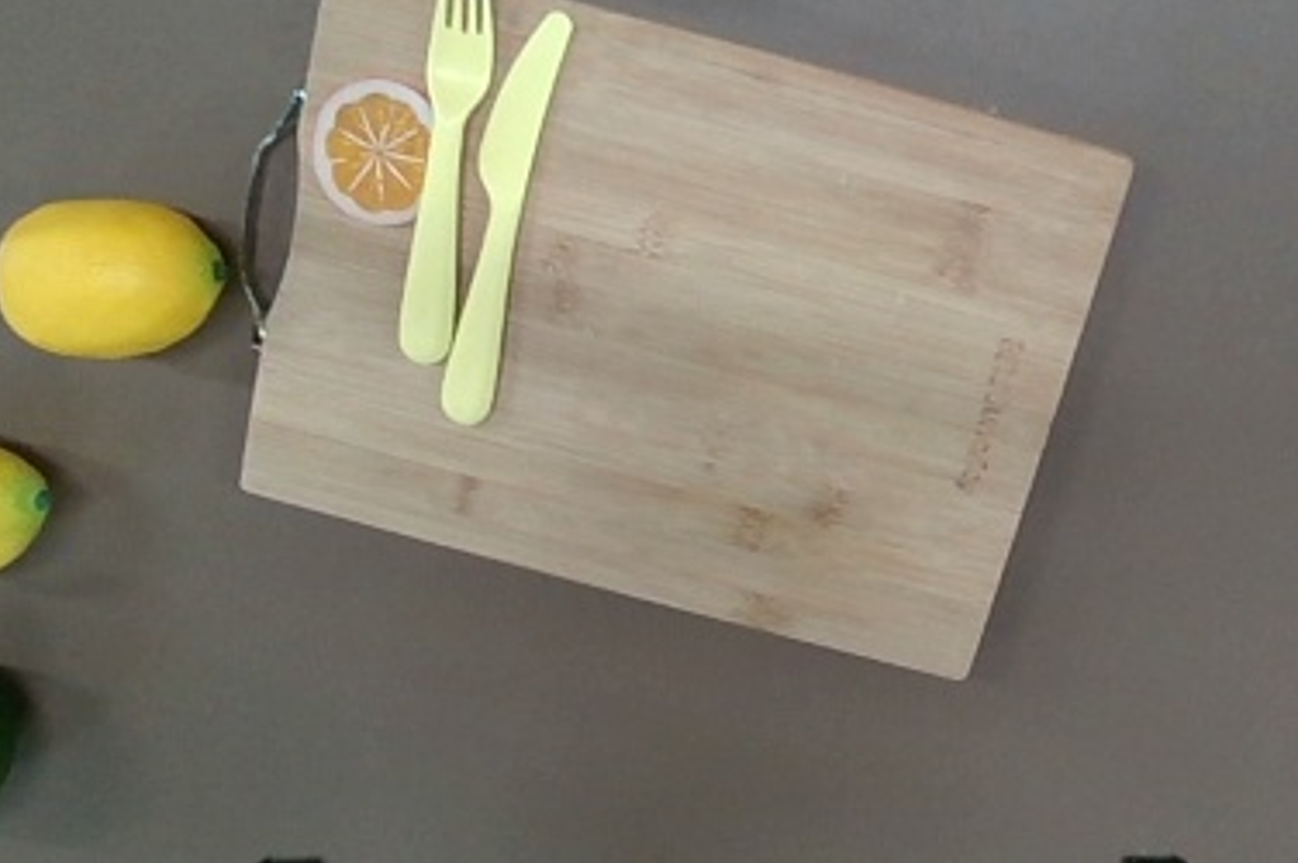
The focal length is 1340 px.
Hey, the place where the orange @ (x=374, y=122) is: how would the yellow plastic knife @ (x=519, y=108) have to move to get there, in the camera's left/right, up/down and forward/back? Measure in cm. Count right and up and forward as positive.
[-5.9, -0.5, 0.2]
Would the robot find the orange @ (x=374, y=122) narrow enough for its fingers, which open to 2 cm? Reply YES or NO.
NO
